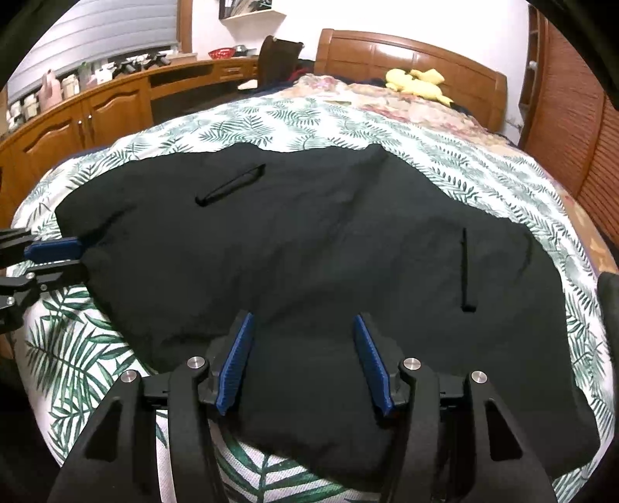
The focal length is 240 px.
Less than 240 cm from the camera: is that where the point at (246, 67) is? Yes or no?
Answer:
Yes.
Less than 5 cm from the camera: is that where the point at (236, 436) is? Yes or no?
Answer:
No.
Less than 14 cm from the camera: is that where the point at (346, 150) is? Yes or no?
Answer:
No.
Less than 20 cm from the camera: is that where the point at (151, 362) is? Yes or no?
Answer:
Yes.
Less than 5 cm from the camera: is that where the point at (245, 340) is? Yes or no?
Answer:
No.
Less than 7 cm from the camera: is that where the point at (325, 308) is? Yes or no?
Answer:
No.
